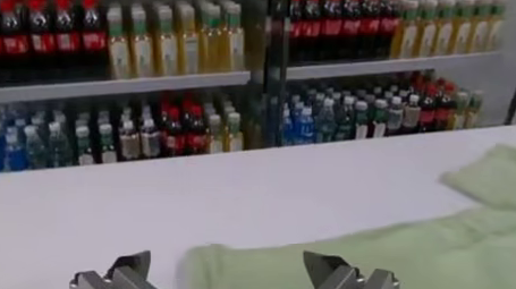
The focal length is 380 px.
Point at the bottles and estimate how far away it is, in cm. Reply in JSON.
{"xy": [123, 48], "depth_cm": 110.4}
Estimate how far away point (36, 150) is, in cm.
116.4
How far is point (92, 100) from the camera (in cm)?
136.7
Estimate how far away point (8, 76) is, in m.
1.082
